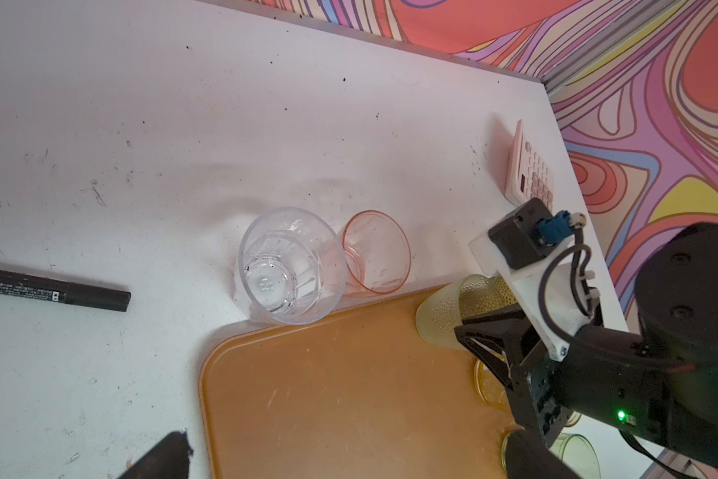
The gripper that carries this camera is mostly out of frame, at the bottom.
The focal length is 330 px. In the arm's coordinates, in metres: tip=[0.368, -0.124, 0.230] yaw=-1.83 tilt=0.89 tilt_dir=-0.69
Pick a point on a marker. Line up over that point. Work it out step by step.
Marker: pixel (28, 285)
Going straight down, the gripper lands at: (223, 408)
Offset right in the image ≈ -0.138 m
Offset up in the image ≈ 0.079 m
Image right, in the arm's axes = (cos(yaw), sin(yaw)) = (cos(-1.83), sin(-1.83)) = (-0.256, -0.967)
Image up, in the arm's axes = (-sin(yaw), cos(yaw)) = (0.967, -0.256)
Move = offset right * image right + offset up * image up = -0.138 * (-0.256, -0.967) + 0.079 * (0.967, -0.256) = (0.112, 0.113) m
Goal = tip + move = (0.368, -0.124) + (0.112, 0.113) = (0.480, -0.011) m
Length of the move = sqrt(0.112^2 + 0.113^2) = 0.159 m
Lined up before the move (within 0.02 m)? 0.159 >= 0.02, so no
